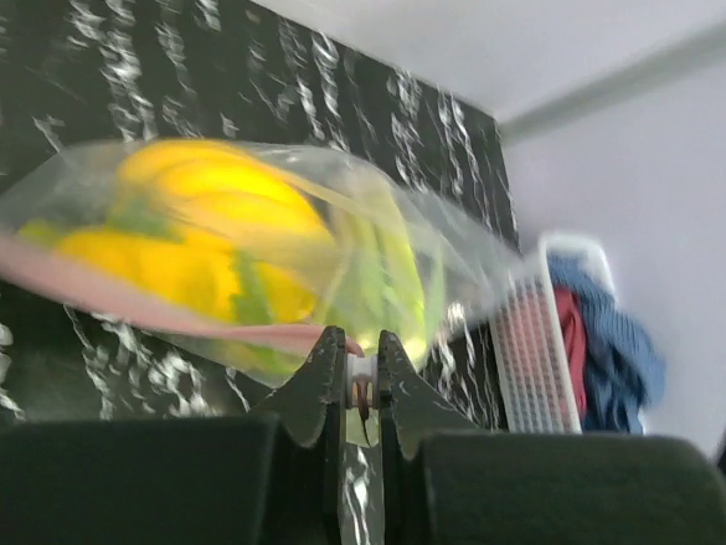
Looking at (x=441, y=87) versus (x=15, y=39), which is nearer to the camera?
(x=15, y=39)

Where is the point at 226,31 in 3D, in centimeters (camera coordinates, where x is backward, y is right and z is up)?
(-41.7, -11.7, 20.7)

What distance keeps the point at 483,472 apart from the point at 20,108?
1.148 ft

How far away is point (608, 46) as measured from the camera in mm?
637

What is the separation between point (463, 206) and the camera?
651mm

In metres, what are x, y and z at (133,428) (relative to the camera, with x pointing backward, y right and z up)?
(-0.034, -0.016, -0.011)

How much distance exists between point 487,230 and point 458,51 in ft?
0.779

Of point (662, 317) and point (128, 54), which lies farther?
point (662, 317)

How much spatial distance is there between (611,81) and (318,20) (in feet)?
1.534

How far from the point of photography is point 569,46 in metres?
0.624

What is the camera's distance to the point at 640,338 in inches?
23.61

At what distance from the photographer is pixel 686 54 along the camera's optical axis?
64.6cm

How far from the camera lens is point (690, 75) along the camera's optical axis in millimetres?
654

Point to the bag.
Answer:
[384, 262]

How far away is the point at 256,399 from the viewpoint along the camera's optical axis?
0.362 m

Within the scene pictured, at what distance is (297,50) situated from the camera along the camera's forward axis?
477mm

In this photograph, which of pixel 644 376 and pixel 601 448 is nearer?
pixel 601 448

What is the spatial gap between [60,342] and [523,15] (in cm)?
55.0
